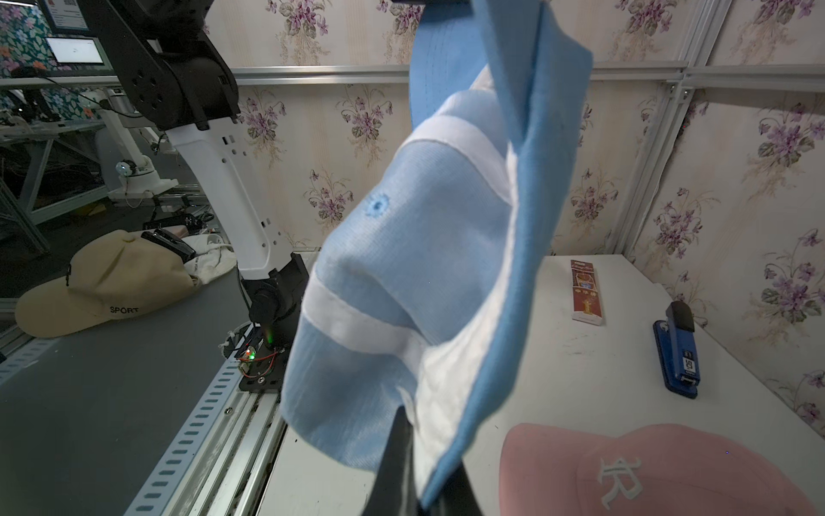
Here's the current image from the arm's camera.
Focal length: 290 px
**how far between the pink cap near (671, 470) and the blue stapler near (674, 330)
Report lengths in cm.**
30.0 cm

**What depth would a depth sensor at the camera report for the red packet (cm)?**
61.1 cm

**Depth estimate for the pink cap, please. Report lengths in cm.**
25.3 cm

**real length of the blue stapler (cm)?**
14.4 cm

